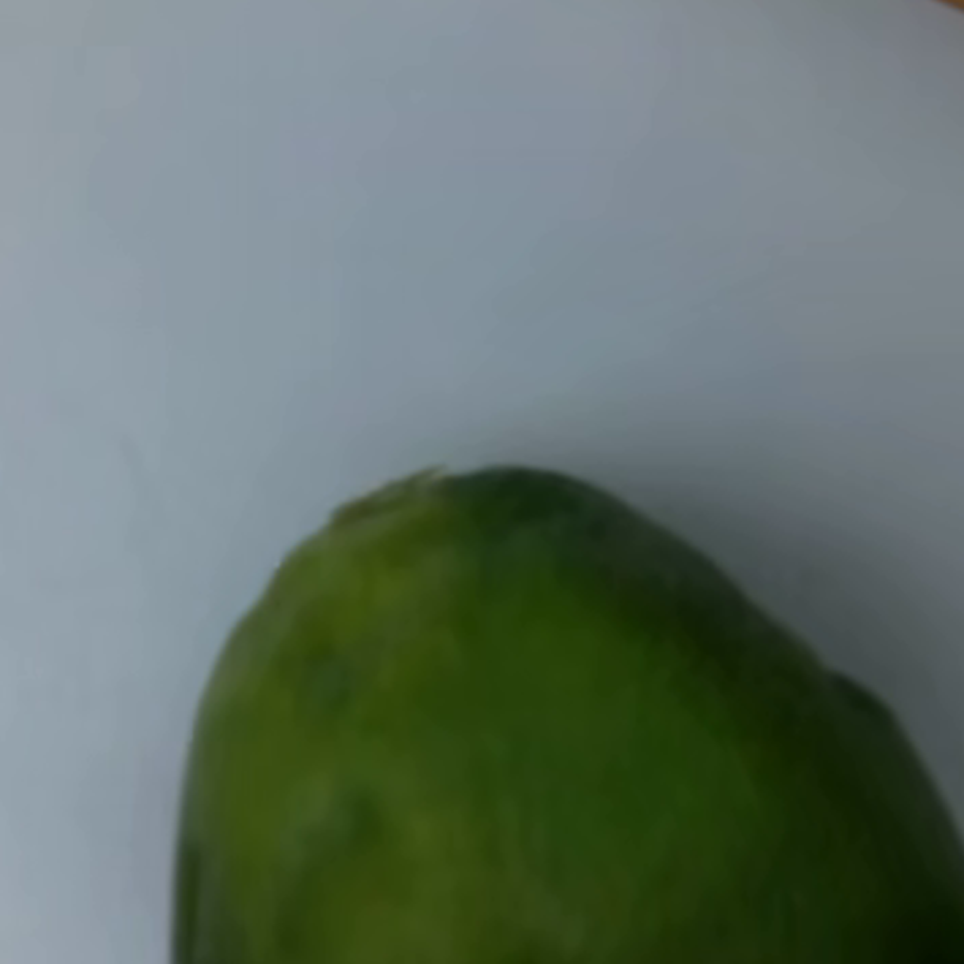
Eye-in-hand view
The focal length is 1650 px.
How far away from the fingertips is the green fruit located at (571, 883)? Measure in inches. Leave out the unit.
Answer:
0.6
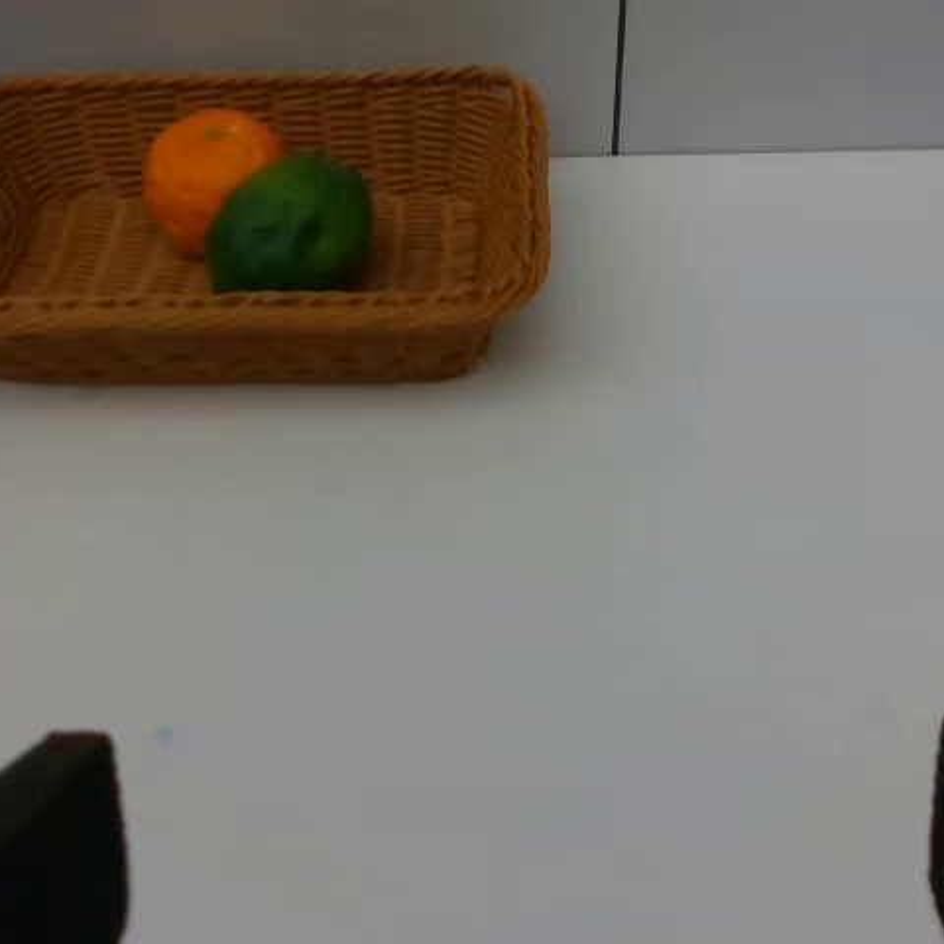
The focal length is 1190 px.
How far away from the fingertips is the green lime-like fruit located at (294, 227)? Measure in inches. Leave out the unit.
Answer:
17.1
